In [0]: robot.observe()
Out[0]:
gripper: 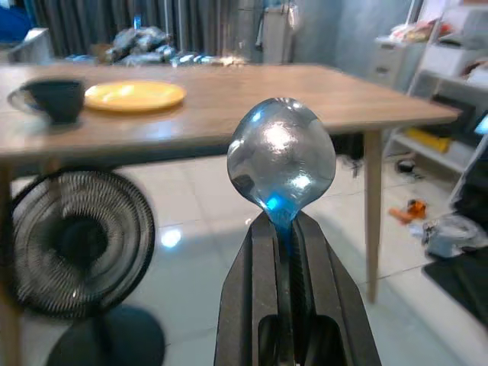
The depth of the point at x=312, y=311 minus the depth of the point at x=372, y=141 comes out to -745 mm.
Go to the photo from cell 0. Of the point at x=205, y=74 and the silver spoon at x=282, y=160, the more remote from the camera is the point at x=205, y=74.
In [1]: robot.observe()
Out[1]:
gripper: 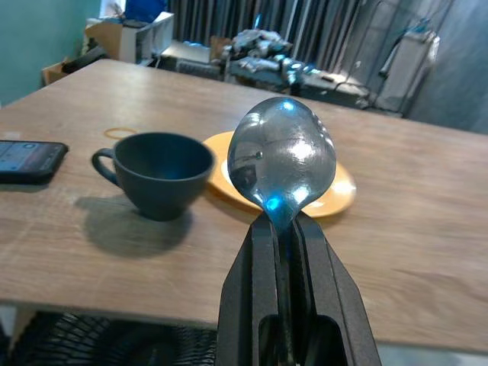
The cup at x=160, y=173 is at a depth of 331 mm.
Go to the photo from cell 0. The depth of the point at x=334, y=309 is 65 mm.
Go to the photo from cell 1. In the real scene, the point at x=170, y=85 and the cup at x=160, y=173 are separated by 436 mm, point to point.
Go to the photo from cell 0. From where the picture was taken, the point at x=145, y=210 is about 671 mm away.
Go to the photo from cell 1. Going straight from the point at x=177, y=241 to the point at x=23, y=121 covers 318 mm.
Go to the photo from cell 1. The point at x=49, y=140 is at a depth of 402 mm.
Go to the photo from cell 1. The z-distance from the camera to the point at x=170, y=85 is 705 mm.
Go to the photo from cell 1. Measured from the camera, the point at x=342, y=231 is 359 mm away.
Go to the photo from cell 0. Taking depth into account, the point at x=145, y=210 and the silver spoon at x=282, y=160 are 609 mm apart.
